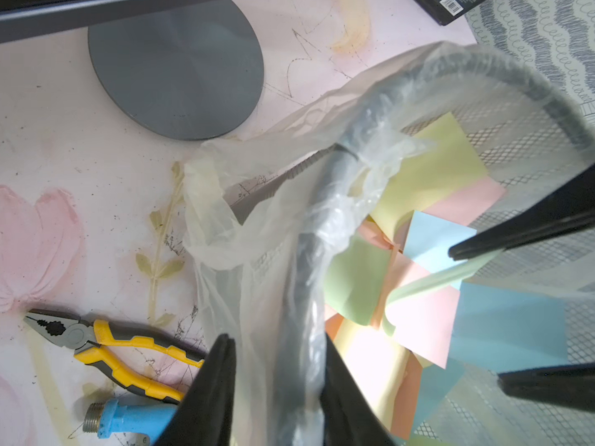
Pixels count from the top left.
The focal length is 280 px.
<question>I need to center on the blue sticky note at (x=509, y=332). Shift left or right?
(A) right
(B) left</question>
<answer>A</answer>
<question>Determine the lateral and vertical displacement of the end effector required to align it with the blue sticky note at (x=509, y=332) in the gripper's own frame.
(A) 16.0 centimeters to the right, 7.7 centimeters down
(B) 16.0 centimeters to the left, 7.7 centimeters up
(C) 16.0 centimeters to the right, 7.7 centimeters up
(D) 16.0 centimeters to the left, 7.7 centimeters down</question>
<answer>A</answer>
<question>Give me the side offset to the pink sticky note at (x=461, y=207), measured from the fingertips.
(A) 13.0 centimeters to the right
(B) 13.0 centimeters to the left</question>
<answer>A</answer>
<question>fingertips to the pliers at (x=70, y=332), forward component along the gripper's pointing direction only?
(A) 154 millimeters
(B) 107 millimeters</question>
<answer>B</answer>
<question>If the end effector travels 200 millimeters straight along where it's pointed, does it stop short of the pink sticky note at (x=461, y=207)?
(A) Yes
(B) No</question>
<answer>B</answer>
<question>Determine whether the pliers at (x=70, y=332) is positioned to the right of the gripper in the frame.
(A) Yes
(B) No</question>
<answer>B</answer>
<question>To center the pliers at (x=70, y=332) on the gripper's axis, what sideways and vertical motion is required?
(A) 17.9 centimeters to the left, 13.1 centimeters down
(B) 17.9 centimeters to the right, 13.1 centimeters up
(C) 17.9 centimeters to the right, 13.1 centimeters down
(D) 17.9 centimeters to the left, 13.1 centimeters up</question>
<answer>A</answer>
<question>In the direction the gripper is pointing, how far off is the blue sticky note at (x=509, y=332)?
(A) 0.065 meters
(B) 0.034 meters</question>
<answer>A</answer>
